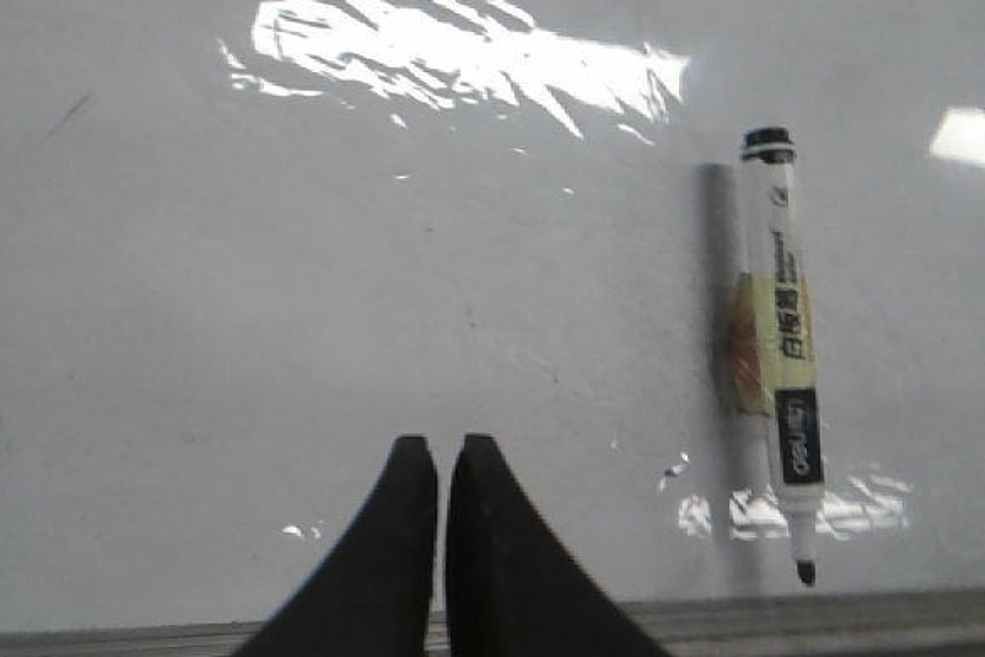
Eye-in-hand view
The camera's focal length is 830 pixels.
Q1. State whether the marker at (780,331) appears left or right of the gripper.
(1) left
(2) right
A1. (2) right

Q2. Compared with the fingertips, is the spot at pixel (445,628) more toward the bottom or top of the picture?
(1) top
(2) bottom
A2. (2) bottom

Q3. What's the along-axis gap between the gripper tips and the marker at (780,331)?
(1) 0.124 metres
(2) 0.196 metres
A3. (1) 0.124 metres

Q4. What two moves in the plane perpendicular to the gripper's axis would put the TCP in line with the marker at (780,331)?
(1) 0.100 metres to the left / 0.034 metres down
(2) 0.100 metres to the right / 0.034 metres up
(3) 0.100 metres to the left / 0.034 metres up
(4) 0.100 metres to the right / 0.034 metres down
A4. (4) 0.100 metres to the right / 0.034 metres down

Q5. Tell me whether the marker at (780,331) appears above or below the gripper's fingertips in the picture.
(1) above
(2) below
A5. (1) above

